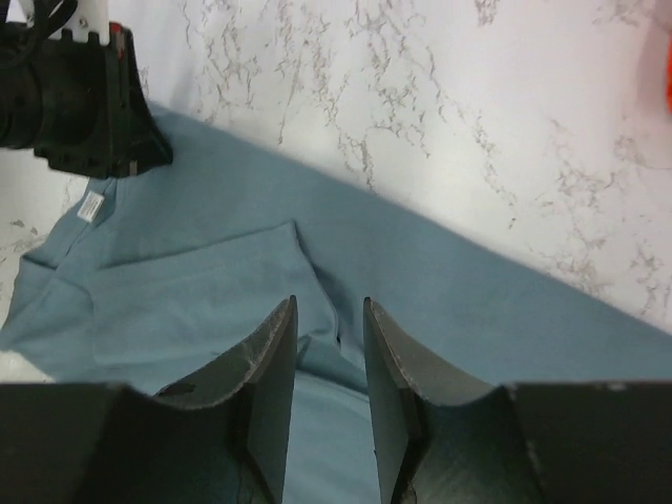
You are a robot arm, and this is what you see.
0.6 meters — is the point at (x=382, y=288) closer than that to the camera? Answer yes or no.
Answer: Yes
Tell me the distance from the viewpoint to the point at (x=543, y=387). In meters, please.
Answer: 0.034 meters
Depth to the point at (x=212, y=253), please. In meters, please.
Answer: 0.355 meters
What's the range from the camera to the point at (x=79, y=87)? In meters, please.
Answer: 0.249 meters
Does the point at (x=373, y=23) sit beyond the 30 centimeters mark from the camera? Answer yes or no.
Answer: Yes
